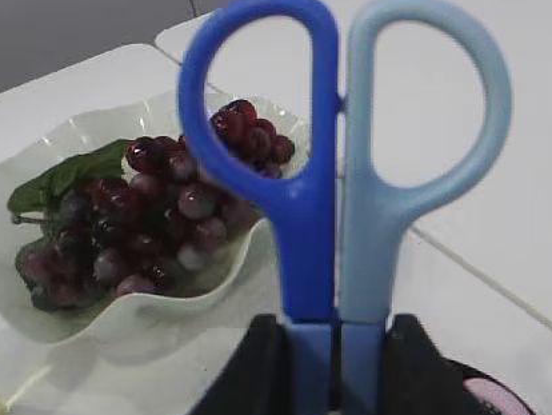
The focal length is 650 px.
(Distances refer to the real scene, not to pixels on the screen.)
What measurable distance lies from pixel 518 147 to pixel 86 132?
29.9 centimetres

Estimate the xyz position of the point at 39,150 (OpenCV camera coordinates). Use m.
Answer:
(-0.159, -0.039, 0.461)

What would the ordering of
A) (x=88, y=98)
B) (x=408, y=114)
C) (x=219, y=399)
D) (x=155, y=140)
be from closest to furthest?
(x=219, y=399), (x=155, y=140), (x=408, y=114), (x=88, y=98)

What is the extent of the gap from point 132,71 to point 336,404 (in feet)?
1.97

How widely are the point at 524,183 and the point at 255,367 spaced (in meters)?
0.35

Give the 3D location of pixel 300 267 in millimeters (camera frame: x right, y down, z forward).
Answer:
(4, 10, 106)

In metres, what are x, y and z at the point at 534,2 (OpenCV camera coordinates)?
(0.249, -0.199, 0.613)

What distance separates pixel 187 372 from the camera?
345 millimetres

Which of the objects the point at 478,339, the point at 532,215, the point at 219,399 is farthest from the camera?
the point at 532,215

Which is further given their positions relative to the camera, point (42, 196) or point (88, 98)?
point (88, 98)

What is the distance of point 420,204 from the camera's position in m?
0.10

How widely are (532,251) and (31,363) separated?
284mm

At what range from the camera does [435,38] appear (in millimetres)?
594

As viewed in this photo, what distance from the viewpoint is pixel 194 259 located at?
0.35 meters

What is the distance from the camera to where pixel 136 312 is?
1.092ft

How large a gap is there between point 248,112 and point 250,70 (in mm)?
264

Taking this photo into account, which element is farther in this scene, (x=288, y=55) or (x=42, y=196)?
(x=288, y=55)

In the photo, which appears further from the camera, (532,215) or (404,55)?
(404,55)

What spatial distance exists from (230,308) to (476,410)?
0.30 m

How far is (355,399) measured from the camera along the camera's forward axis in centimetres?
11.1

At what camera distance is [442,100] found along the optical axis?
506 mm

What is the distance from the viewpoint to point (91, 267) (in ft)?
1.17

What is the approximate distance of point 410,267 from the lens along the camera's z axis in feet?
1.21
